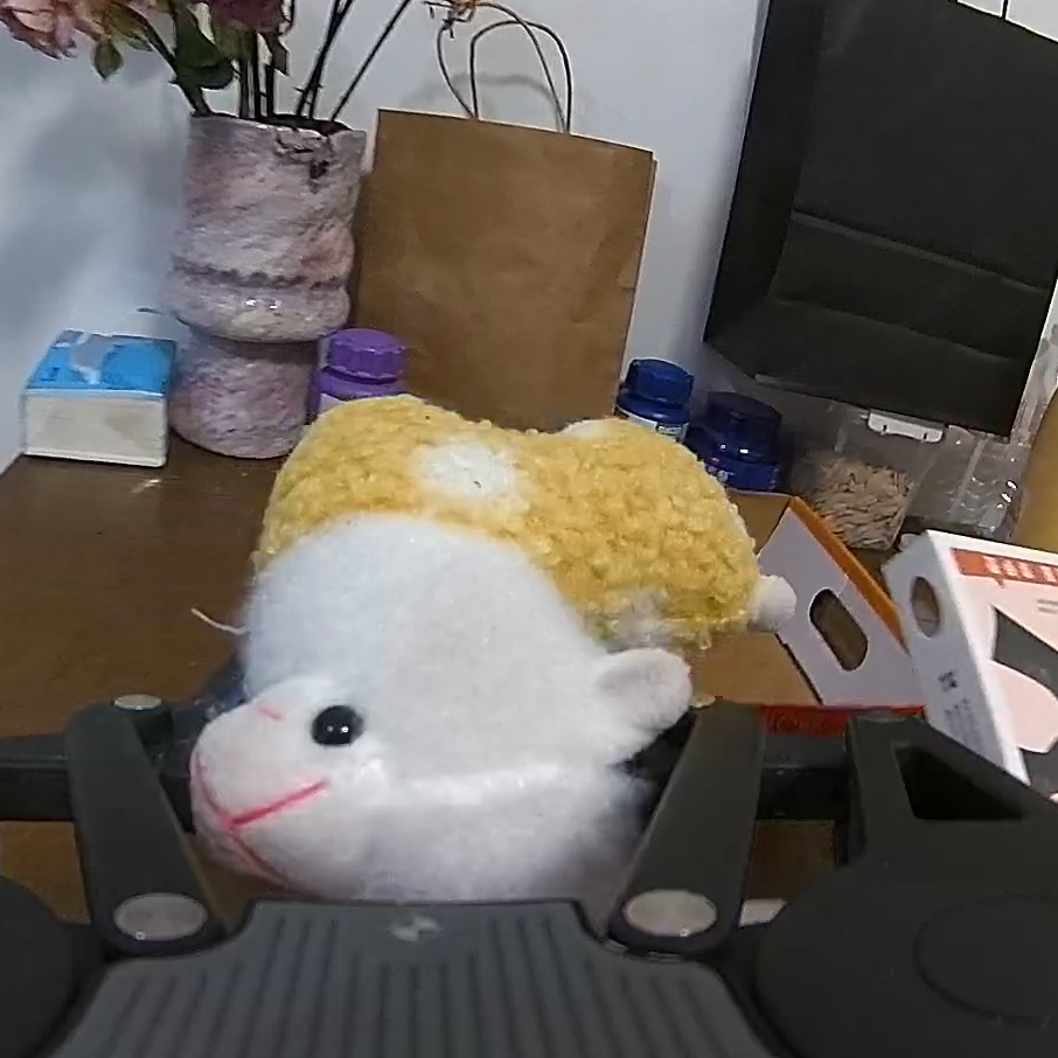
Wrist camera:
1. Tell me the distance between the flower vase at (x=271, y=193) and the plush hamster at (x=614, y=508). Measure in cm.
44.6
